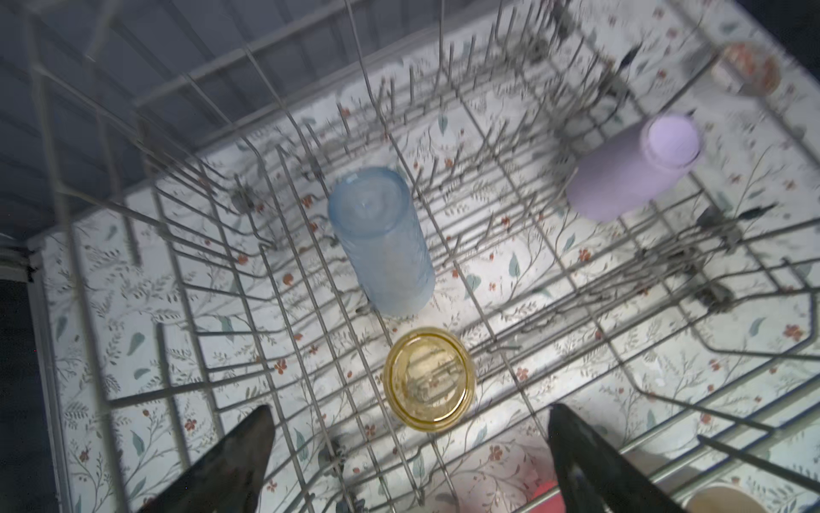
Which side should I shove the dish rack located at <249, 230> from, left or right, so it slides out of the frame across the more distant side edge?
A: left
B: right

A

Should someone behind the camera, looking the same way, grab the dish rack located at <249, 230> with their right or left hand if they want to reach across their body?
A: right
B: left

A

